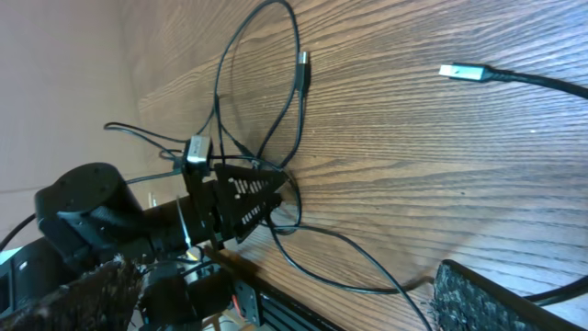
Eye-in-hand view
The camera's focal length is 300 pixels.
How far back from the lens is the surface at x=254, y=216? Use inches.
15 in
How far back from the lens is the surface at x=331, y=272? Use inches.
14 in
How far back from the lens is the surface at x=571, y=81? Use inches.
6 in
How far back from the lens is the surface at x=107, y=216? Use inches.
10 in
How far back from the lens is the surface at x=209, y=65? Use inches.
20 in
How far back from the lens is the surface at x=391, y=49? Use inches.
10 in
